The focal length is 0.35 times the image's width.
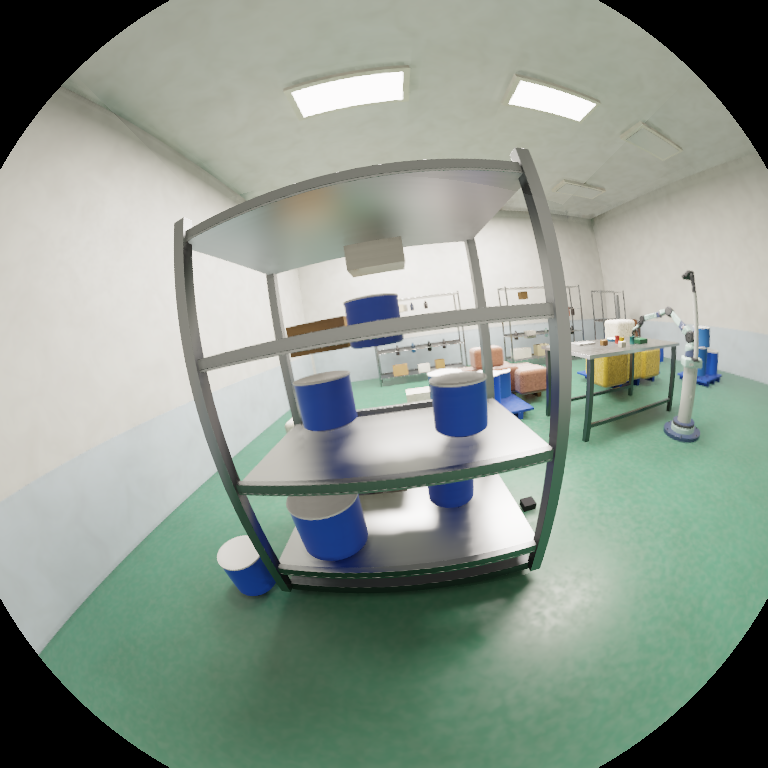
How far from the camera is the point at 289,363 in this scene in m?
1.644

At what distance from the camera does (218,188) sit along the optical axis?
109.33 inches

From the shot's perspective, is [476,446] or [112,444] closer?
[476,446]

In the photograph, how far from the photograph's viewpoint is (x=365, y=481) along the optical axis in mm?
854

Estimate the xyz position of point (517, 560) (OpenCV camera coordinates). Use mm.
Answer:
(669, 885, 1005)

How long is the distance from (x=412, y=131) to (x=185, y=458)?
202.70 inches

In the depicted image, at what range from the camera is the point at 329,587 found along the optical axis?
3.445 ft

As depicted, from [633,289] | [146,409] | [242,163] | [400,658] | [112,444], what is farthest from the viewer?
[633,289]

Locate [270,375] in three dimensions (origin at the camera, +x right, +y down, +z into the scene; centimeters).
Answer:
(-204.0, -15.3, 446.8)

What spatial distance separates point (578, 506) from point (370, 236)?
6.815 ft

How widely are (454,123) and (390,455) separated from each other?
4355mm

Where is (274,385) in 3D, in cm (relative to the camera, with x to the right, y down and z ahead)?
(-200.6, 2.7, 457.7)

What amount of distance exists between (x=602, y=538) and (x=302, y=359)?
6.301 metres

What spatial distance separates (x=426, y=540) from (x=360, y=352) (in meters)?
5.920

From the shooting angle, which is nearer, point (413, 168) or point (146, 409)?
point (413, 168)

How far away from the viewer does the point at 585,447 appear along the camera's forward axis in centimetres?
192.2

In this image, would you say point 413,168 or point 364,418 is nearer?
point 413,168

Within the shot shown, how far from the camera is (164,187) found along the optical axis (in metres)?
1.709

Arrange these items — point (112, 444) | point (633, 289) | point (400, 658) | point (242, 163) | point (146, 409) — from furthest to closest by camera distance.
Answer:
1. point (633, 289)
2. point (242, 163)
3. point (146, 409)
4. point (112, 444)
5. point (400, 658)

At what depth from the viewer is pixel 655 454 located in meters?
1.393

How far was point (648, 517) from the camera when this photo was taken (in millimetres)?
909

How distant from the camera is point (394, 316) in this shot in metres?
1.169

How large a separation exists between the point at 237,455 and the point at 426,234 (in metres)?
3.333
